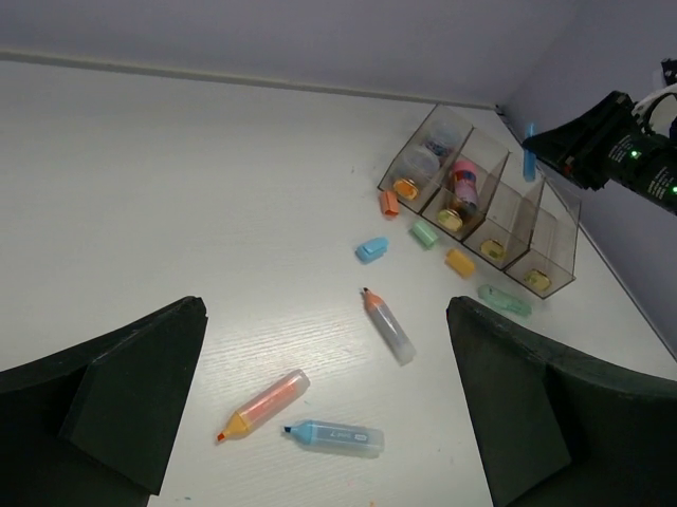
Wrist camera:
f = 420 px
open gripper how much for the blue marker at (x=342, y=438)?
26 mm
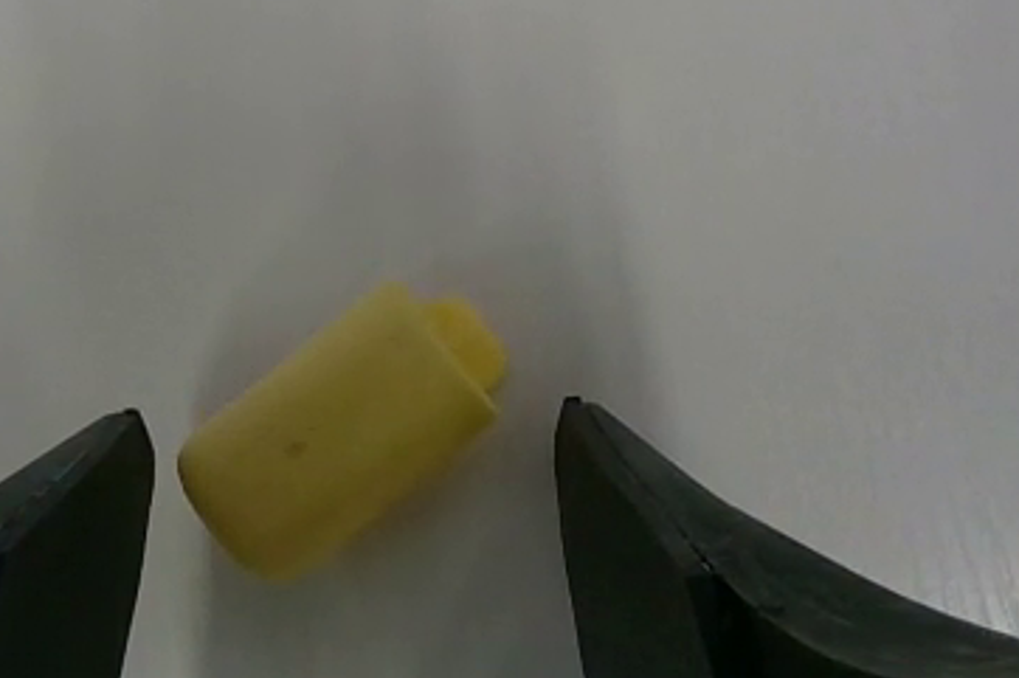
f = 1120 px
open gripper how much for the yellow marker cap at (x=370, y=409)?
23 mm
